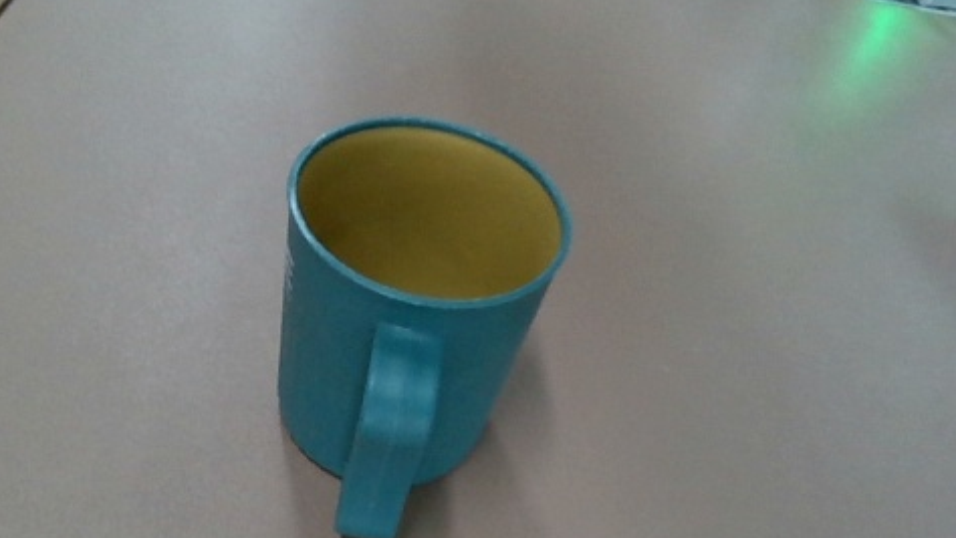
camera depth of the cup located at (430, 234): 26.8 centimetres
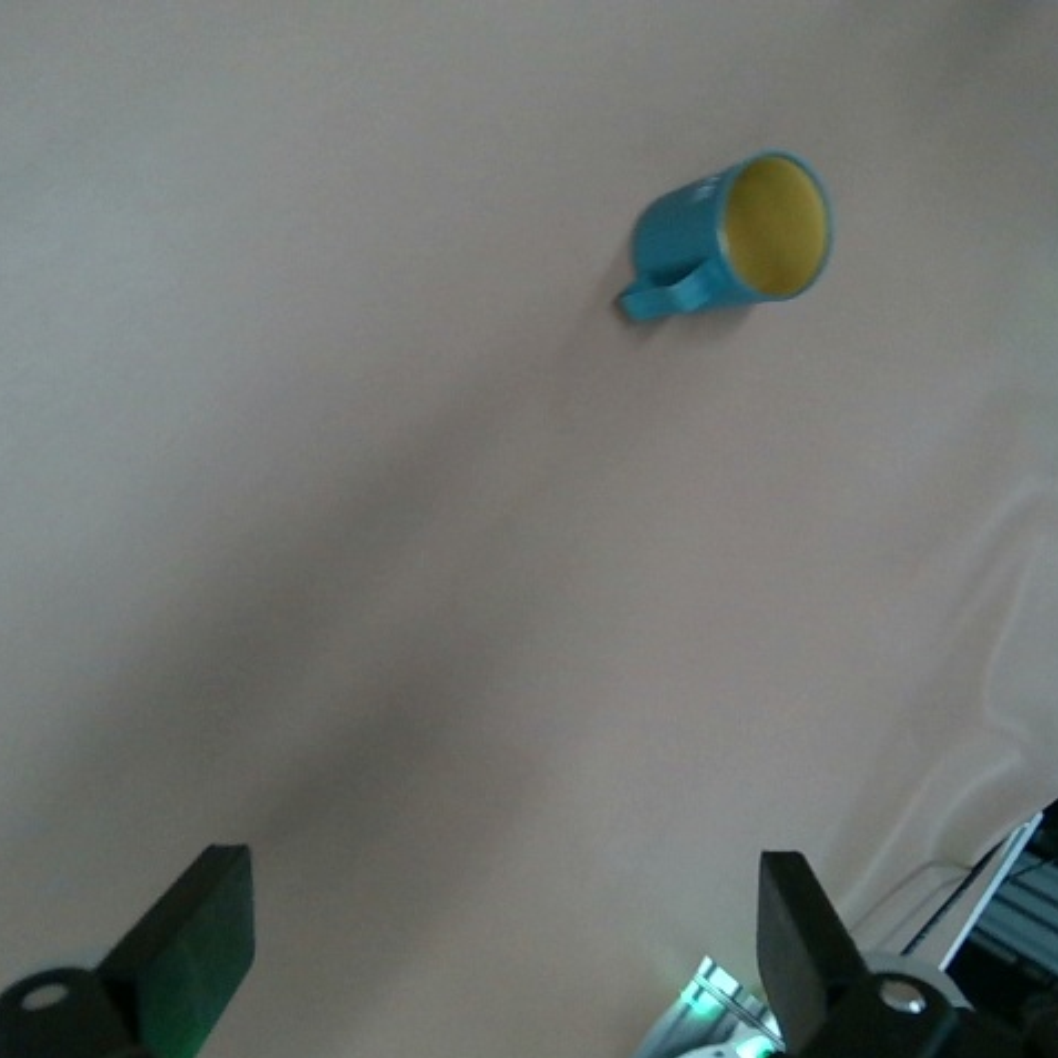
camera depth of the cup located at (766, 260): 52.7 centimetres
